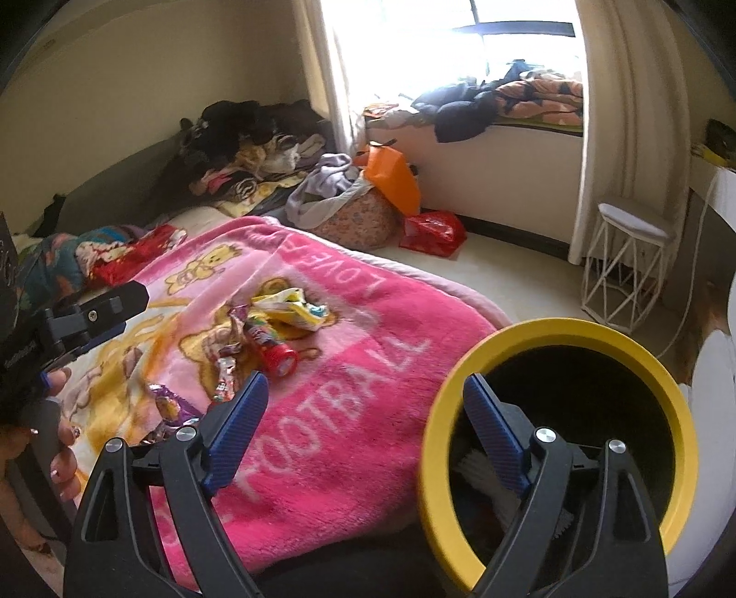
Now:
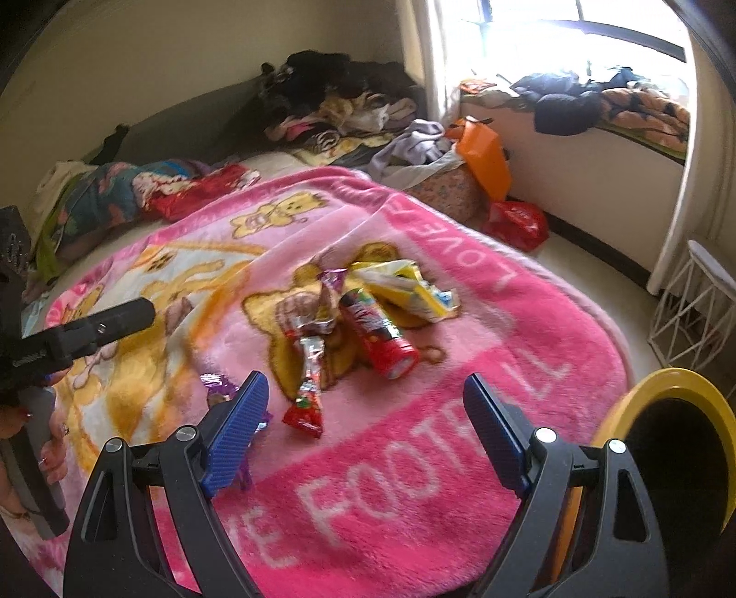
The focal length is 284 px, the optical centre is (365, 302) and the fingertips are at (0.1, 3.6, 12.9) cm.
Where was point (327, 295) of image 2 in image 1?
[235, 325]
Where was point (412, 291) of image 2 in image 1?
[293, 310]
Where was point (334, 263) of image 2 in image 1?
[242, 301]
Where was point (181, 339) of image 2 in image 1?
[137, 378]
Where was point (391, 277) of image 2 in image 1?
[280, 303]
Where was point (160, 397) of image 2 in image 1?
[128, 422]
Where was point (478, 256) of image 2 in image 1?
[354, 272]
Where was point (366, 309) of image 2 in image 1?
[259, 329]
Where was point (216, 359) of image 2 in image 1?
[164, 386]
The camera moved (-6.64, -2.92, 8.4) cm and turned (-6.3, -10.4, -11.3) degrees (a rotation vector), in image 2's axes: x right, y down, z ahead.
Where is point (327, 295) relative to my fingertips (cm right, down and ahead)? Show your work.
In image 1: (235, 325)
Lens distortion: too large to triangulate
Depth by eye: about 28.0 cm
Right of the camera = (x - centre x) * depth / focal length = (327 - 365) * 28.0 / 284 = -3.7 cm
Down from the camera = (y - centre y) * depth / focal length = (295 - 302) * 28.0 / 284 = -0.7 cm
From the fingertips = (right, down, depth) - fingertips = (-3.7, -0.7, 28.0) - (0.1, 3.6, 12.9) = (-3.8, -4.3, 15.1) cm
Would closing now pinch that exact spot? no
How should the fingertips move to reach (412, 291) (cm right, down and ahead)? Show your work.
In image 1: (293, 310)
Lens distortion: small
Corrected for the turn = (293, 310) rotated by (6.3, 10.4, 11.3) degrees = (348, 270)
Disparity in x = 348 - 412 = -64 px
Pixels from centre = 348 - 365 = -17 px
Depth = (focal length * move right - pixels from centre * move ahead) / disparity = (284 * (-6.64) - (-17) * 8.4) / (-64) = (-1885.76 - (-142.8)) / (-64) = -1742.96 / (-64) = 27.2 cm
Right of the camera = (x - centre x) * depth / focal length = (412 - 365) * 27.2 / 284 = 4.5 cm
Down from the camera = (y - centre y) * depth / focal length = (291 - 302) * 27.2 / 284 = -1.1 cm
From the fingertips = (right, down, depth) - fingertips = (4.5, -1.1, 27.2) - (0.1, 3.6, 12.9) = (4.4, -4.7, 14.3) cm
Would closing now pinch that exact spot? no
